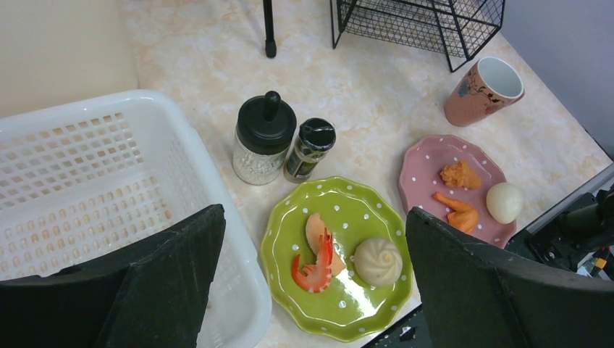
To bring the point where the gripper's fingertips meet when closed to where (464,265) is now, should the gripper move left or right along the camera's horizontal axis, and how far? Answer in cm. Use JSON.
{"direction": "right", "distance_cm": 4.5}

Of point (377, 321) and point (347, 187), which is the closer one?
point (377, 321)

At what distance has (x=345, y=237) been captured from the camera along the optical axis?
40.2 cm

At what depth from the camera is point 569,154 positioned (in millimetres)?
598

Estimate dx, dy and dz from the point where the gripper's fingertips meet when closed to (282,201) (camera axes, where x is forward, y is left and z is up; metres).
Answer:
(0.238, 0.036, -0.015)

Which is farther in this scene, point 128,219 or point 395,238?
point 395,238

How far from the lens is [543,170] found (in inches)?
22.11

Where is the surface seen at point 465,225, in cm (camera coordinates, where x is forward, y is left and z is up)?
(43.4, -21.3, -7.1)

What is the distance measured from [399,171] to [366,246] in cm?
15.2

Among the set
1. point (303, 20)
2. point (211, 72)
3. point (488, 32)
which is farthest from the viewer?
point (488, 32)

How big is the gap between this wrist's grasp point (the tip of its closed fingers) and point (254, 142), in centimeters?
18.9

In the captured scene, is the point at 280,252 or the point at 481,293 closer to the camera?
the point at 481,293

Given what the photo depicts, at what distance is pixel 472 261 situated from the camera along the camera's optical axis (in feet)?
0.285

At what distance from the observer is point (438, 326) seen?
110 mm

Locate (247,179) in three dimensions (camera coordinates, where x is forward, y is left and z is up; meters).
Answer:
(0.397, 0.082, -0.007)

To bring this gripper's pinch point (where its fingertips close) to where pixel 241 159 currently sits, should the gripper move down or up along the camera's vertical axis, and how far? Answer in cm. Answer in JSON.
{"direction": "up", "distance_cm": 3.6}

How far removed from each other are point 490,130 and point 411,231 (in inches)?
20.63

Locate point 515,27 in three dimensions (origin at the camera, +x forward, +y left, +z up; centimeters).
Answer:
(74.5, -49.1, 35.2)

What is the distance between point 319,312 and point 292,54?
0.397 meters

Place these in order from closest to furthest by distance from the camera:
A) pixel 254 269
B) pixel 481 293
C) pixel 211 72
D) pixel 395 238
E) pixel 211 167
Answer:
pixel 481 293 < pixel 254 269 < pixel 211 167 < pixel 395 238 < pixel 211 72

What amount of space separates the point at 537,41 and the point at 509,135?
319mm

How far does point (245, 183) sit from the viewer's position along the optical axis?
408mm

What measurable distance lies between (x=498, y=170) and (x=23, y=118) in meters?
0.597

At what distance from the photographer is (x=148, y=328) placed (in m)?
0.082

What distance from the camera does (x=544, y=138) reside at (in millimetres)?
599

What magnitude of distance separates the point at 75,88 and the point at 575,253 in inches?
27.95

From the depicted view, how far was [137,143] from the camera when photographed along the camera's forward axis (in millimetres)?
341
